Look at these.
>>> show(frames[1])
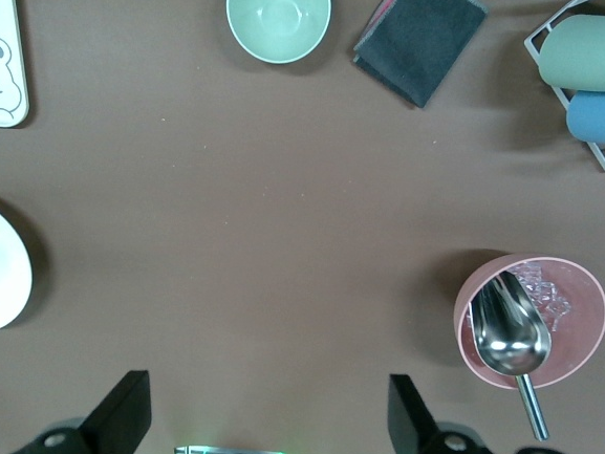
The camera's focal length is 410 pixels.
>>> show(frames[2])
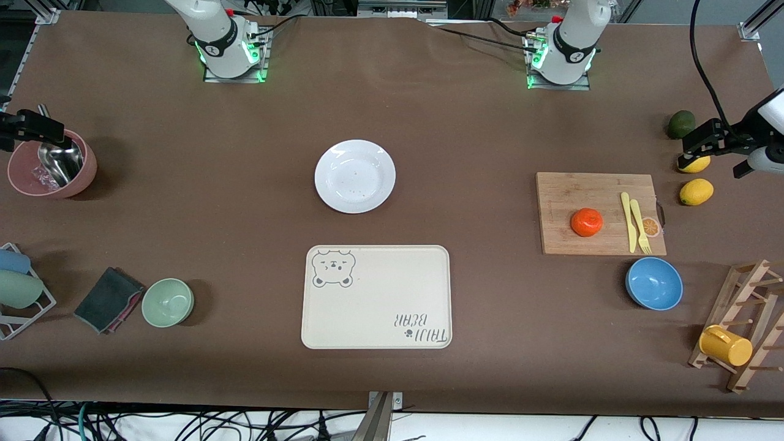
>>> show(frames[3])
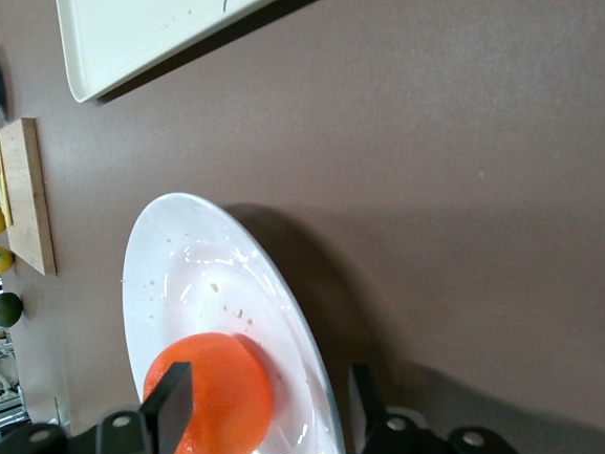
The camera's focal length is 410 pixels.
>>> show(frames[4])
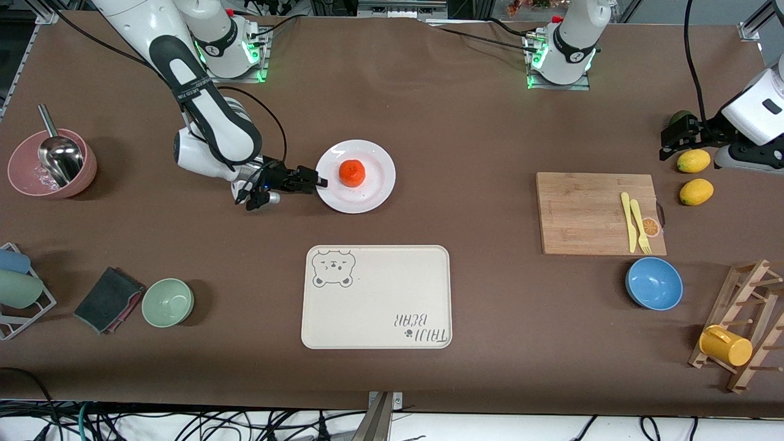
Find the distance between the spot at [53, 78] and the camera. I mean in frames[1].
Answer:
0.538 meters
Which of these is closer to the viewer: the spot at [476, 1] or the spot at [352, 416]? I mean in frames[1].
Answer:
The spot at [476, 1]
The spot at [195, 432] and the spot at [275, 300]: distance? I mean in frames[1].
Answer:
0.291 meters
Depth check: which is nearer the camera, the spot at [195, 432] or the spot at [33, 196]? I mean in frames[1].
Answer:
The spot at [33, 196]
